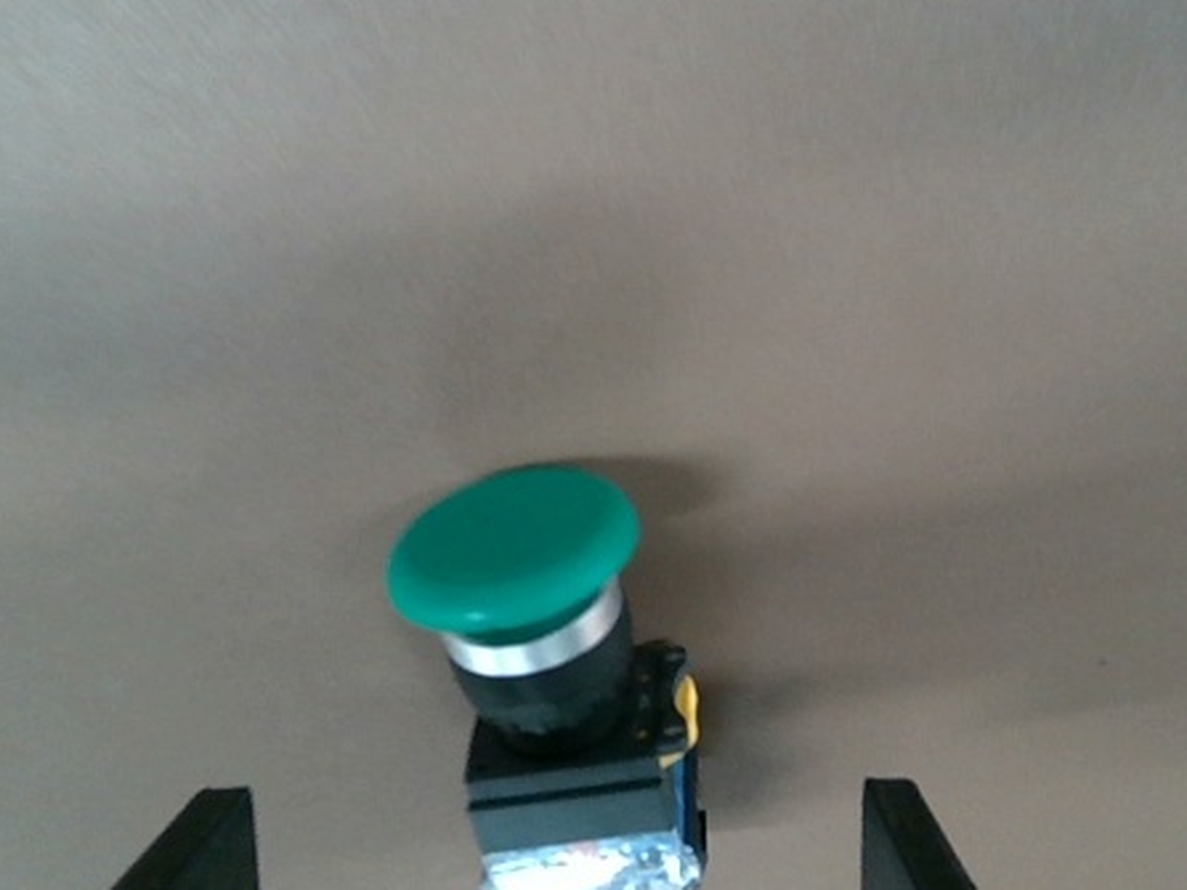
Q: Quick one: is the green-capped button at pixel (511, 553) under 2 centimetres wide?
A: No.
